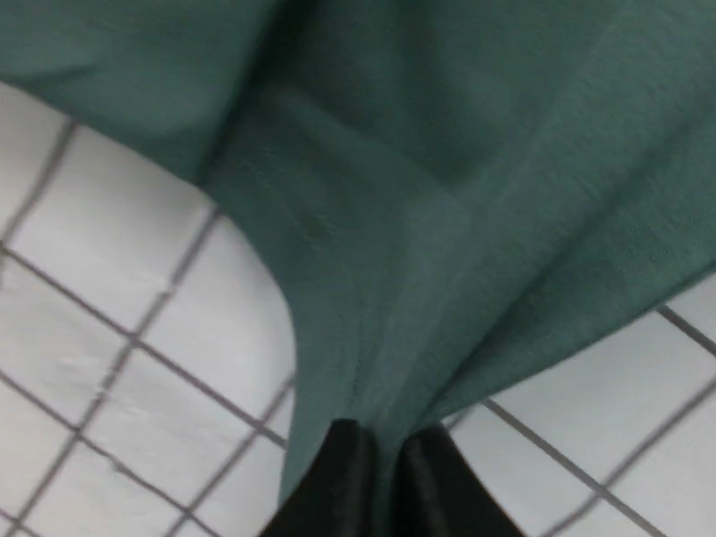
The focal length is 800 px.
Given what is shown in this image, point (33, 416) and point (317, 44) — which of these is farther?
point (33, 416)

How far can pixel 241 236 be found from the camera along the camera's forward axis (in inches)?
8.18

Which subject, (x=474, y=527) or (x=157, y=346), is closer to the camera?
(x=474, y=527)

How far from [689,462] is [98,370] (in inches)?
6.40

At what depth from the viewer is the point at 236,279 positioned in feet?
0.697

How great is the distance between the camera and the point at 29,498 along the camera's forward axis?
0.259 m

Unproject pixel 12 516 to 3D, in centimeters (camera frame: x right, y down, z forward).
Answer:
(-11.2, 8.1, 26.4)

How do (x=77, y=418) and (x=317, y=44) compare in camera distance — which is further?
(x=77, y=418)

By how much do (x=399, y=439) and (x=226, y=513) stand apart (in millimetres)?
153

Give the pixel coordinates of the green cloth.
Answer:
[470, 171]

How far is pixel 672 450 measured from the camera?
0.673 feet

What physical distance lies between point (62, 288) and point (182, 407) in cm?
4.7

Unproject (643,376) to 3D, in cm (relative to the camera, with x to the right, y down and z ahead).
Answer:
(7.1, 2.7, 19.9)

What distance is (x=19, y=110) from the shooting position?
206 millimetres

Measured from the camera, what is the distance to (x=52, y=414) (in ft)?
0.800

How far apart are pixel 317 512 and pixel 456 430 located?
5.26 inches

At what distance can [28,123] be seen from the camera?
20.7 cm

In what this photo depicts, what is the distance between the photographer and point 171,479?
243mm
